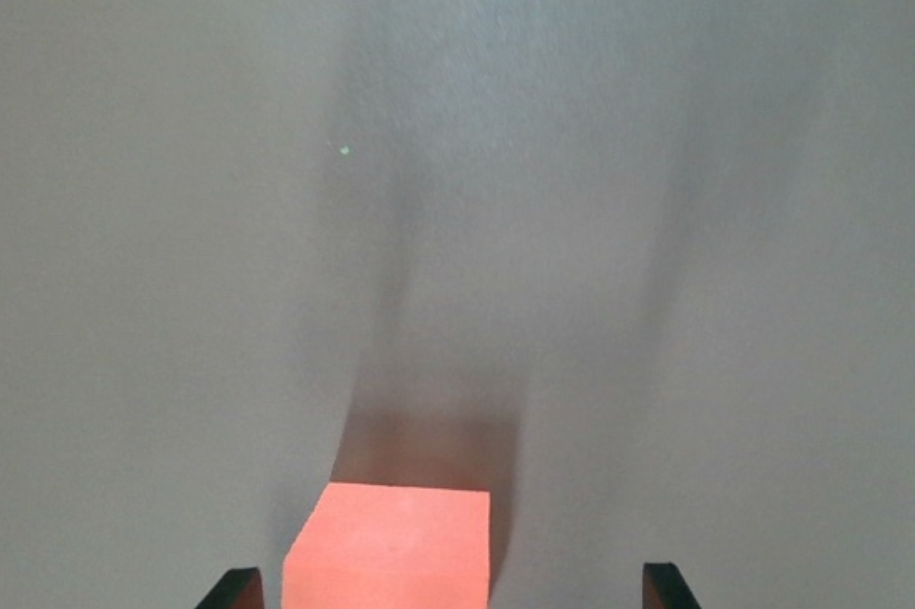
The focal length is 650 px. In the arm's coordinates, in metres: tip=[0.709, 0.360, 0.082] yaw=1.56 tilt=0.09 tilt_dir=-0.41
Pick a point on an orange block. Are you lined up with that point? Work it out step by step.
Orange block: pixel (390, 608)
Going straight down, the gripper lands at: (472, 457)
Offset right in the picture ≈ -0.020 m
Offset up in the picture ≈ -0.021 m
Picture right, in the arm's axes = (cos(yaw), sin(yaw)) = (cos(1.56), sin(1.56)) = (0.011, 1.000)
Picture up, in the arm's axes = (-sin(yaw), cos(yaw)) = (-1.000, 0.011)
Move = offset right × picture right + offset up × picture up = -0.020 × (0.011, 1.000) + (-0.021) × (-1.000, 0.011) = (0.021, -0.020) m
New position = tip + move = (0.709, 0.360) + (0.021, -0.020) = (0.730, 0.340) m
Length of the move = √(0.021² + (-0.020)²) = 0.029 m
Lined up (within 0.02 m)? 0.029 ≥ 0.02, so no
